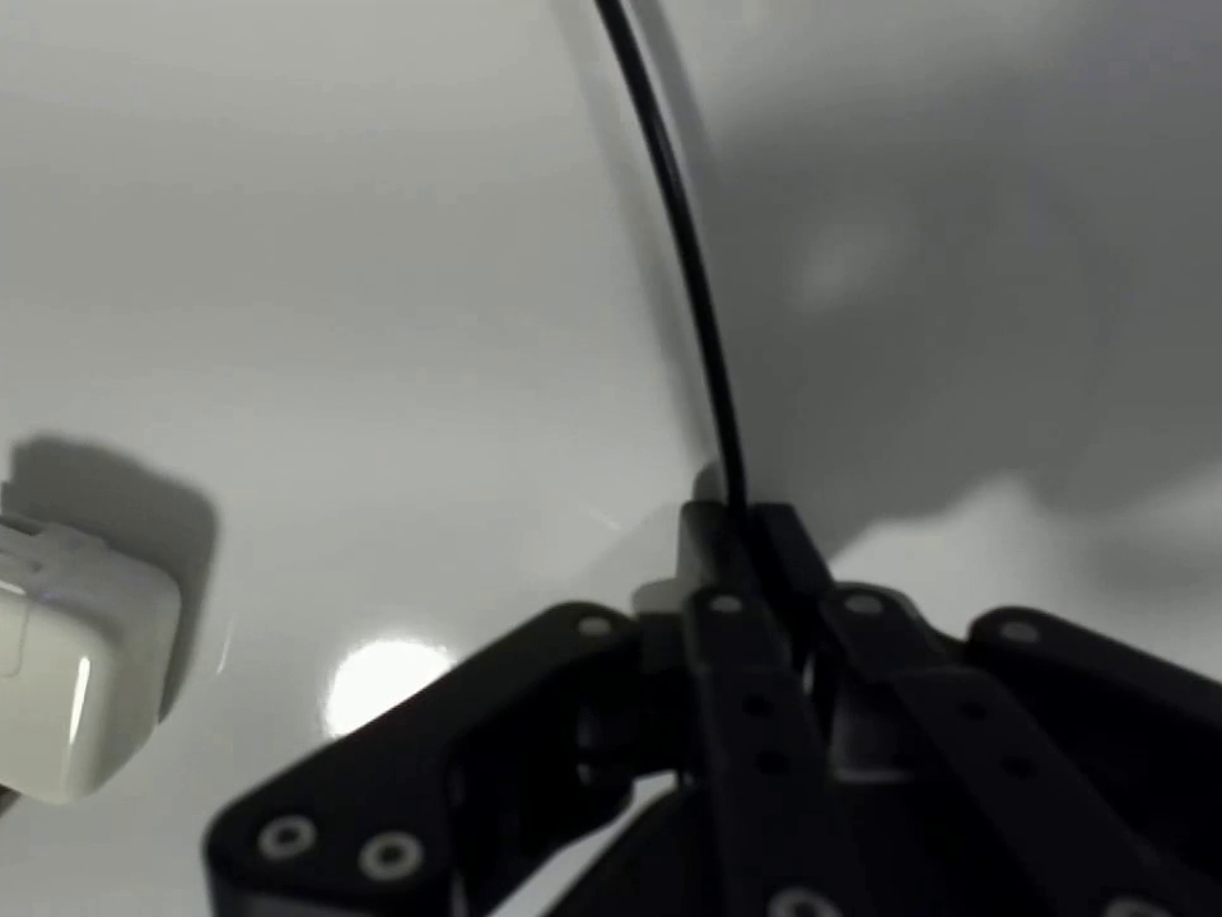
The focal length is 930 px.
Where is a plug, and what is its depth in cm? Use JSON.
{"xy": [38, 615], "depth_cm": 17.0}
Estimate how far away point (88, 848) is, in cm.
22.3
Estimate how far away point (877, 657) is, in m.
0.115
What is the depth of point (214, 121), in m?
0.173
